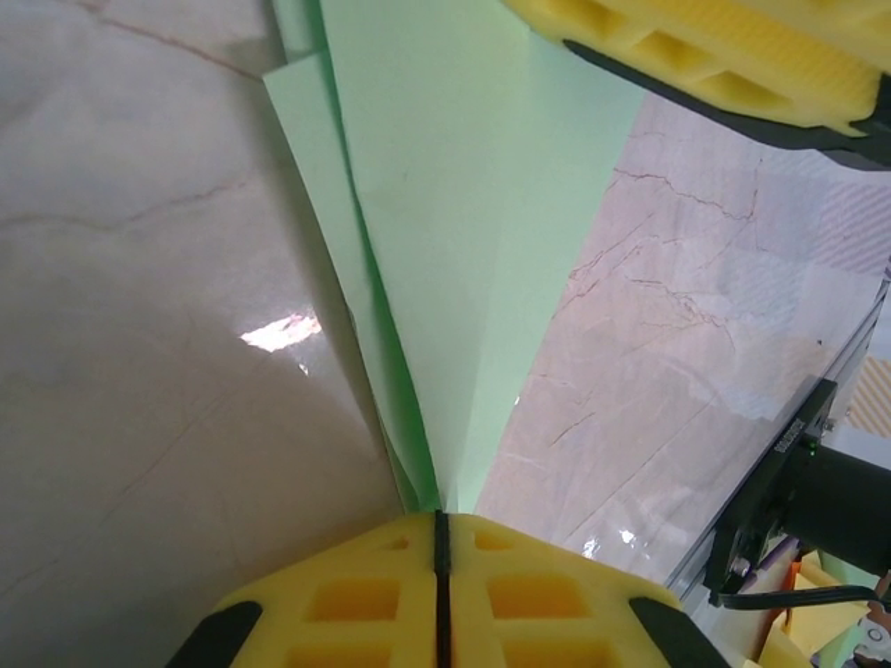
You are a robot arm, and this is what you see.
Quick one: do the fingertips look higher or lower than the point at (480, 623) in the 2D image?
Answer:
In the 2D image, the fingertips appear higher than the point at (480, 623).
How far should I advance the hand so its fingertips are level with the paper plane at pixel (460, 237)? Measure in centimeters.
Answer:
The gripper's remaining advance to be level with the paper plane at pixel (460, 237) is 1.3 cm.
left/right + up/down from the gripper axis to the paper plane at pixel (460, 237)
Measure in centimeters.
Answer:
To center the paper plane at pixel (460, 237) on the tool axis, the gripper moves 0.3 cm to the right and 4.9 cm up.
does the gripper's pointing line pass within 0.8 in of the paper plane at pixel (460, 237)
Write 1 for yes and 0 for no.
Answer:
0
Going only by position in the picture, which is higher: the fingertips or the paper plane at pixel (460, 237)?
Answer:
The paper plane at pixel (460, 237) is higher in the picture.
